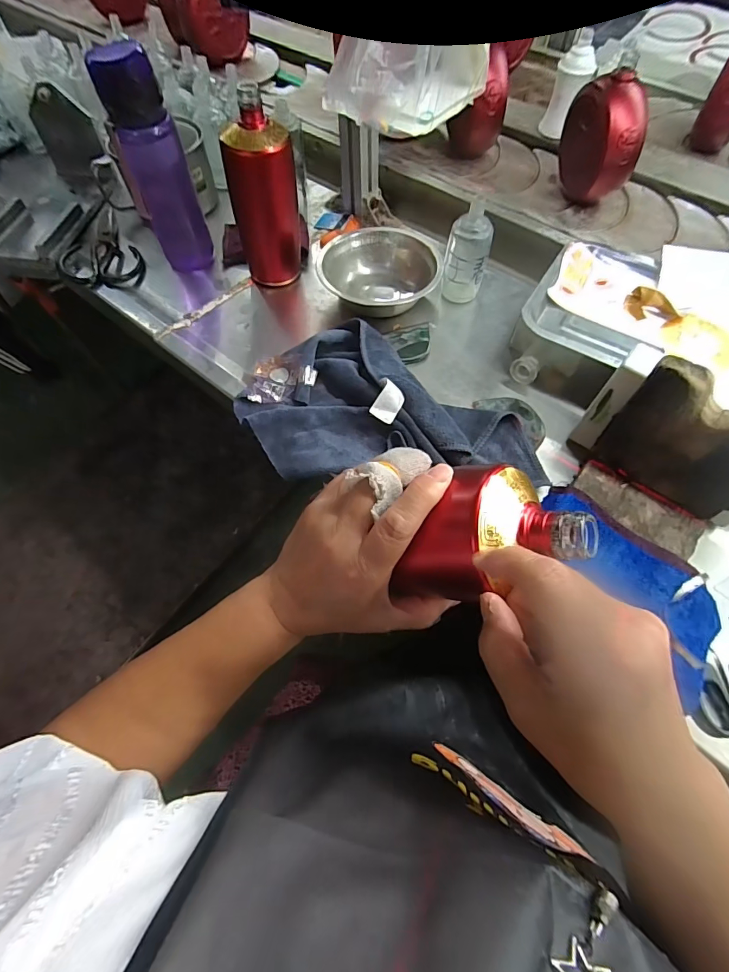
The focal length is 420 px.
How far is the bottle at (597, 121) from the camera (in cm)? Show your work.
Opposite edges: (625, 54), (586, 207)
Actual size ≈ 22.6 cm
Size in the image = √((625 − 586)² + (207 − 54)²) = 158 px
Distance = focal length × actual size ÷ size in the image = 420 × 22.6 ÷ 158 = 60.1 cm
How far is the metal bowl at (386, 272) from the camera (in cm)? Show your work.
Opposite edges: (315, 272), (441, 272)
Actual size ≈ 17.7 cm
Size in the image = 441 − 315 = 126 px
Distance = focal length × actual size ÷ size in the image = 420 × 17.7 ÷ 126 = 59.0 cm
